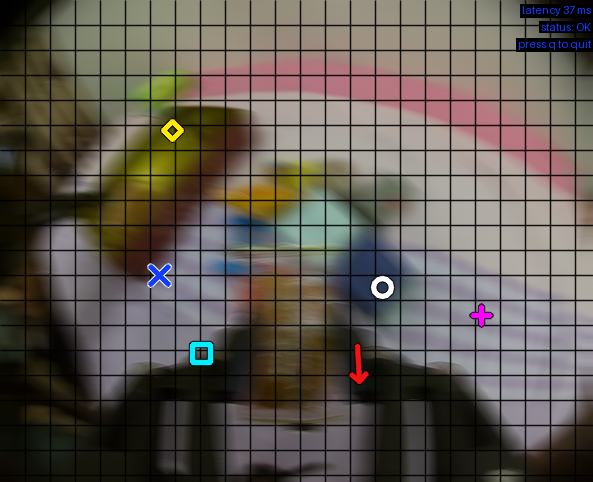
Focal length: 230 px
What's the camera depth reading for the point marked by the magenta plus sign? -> 15 centimetres
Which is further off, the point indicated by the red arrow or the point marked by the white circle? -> the point marked by the white circle
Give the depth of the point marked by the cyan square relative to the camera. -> 8 centimetres
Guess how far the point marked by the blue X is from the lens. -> 20 centimetres
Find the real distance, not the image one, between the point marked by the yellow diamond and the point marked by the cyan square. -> 37 centimetres
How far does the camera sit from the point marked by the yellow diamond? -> 30 centimetres
